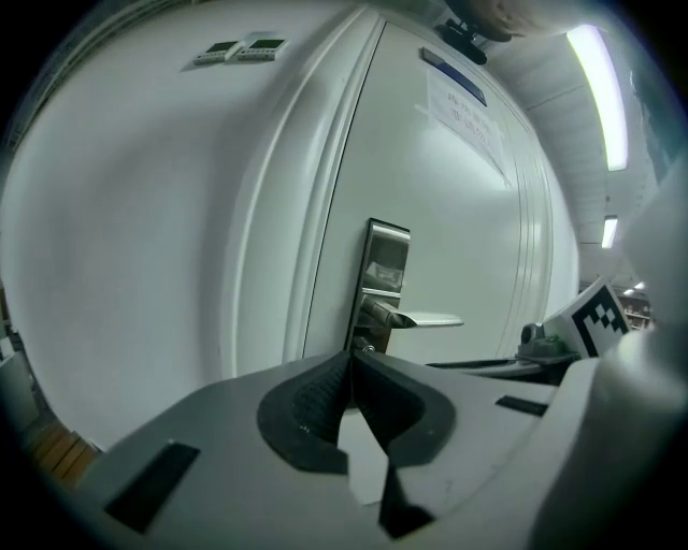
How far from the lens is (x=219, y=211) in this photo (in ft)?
0.538

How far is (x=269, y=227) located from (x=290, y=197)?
4.6 cm

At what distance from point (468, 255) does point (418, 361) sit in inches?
9.33

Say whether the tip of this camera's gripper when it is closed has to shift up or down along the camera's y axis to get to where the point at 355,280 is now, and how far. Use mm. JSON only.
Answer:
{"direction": "up", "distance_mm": 44}

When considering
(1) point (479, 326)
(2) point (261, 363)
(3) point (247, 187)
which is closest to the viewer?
(3) point (247, 187)

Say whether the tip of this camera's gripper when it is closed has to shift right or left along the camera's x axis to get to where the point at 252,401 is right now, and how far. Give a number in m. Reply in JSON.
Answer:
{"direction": "left", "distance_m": 0.045}

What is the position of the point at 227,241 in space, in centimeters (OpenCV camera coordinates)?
(-14.3, -3.9, 16.6)

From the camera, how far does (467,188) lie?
278 mm

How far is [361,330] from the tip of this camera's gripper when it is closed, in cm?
11.9

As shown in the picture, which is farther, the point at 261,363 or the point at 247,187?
the point at 261,363

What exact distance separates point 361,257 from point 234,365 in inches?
8.89

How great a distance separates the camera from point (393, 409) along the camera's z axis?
65 mm

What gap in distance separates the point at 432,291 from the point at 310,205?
0.245 m

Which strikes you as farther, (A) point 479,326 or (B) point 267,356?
(A) point 479,326

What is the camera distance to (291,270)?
7.73 inches

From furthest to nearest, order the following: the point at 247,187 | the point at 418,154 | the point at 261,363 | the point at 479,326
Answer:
1. the point at 479,326
2. the point at 418,154
3. the point at 261,363
4. the point at 247,187

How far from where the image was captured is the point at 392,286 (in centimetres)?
23.2

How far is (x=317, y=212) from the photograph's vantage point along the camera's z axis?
20.3 centimetres

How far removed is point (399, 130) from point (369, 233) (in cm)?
21.6

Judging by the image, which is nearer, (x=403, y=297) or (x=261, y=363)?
(x=261, y=363)

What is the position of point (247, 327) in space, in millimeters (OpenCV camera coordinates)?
(-121, 65, 175)

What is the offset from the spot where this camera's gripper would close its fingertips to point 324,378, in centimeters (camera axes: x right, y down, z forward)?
(-2.0, 0.1, -3.5)

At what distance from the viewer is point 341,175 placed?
21.2cm

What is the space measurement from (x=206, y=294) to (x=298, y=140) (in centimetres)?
23.3

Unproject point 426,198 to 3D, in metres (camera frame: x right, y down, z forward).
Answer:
(0.139, -0.133, 0.252)

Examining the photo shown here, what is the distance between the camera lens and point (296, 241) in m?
0.195

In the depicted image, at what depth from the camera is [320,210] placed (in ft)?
0.673
